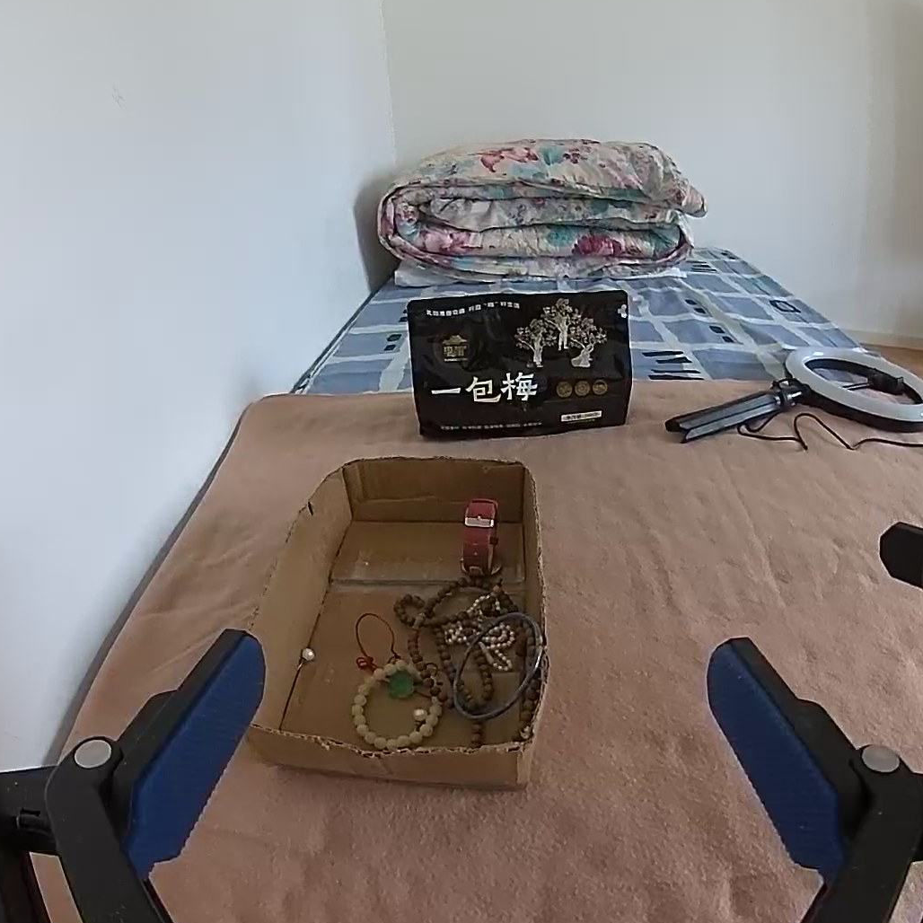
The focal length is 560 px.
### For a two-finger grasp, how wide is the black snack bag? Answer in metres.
0.150

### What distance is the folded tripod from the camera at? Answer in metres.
0.621

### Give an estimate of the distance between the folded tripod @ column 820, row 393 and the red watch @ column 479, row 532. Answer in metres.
0.522

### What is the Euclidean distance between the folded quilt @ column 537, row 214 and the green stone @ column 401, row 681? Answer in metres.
1.092

